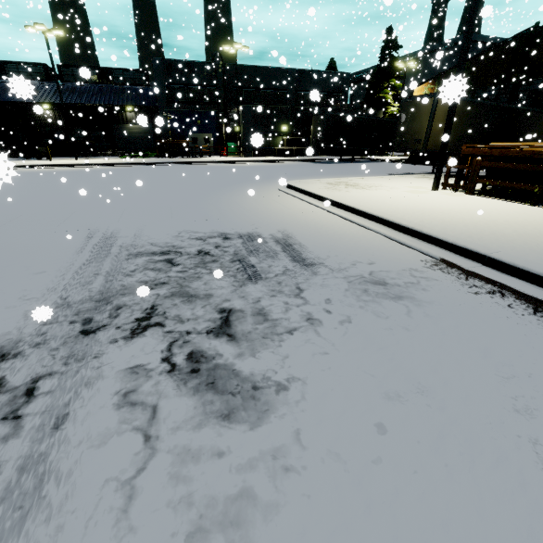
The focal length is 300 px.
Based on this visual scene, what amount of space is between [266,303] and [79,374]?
7.22 ft

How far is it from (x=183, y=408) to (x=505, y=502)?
2.29 meters

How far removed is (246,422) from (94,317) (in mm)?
2528

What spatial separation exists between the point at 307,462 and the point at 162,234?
19.9ft

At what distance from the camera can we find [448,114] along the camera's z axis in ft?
33.4

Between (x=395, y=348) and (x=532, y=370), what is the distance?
125 cm

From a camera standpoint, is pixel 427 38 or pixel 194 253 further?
pixel 427 38

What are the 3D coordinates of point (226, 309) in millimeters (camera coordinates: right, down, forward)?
(-587, 501, 3886)

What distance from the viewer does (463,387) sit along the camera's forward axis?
265 centimetres

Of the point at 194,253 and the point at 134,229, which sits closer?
the point at 194,253

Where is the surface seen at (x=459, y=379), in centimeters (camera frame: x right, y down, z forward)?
(175, 100, 275)

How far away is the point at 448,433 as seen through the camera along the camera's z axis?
225cm

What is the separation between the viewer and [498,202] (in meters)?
9.15

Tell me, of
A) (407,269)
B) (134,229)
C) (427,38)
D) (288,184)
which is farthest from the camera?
(427,38)

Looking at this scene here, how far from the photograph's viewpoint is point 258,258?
220 inches

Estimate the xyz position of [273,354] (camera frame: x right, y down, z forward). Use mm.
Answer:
(24, 860, 3086)

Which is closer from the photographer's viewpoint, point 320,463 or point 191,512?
point 191,512

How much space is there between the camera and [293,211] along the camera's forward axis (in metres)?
9.23

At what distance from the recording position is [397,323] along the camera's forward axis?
359 centimetres

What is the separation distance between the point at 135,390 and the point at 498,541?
2.70 m

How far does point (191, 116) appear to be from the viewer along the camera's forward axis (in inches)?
1415

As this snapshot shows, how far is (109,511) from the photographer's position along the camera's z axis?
1802 mm

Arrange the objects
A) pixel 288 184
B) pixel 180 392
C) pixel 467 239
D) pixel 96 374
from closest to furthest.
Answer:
pixel 180 392, pixel 96 374, pixel 467 239, pixel 288 184
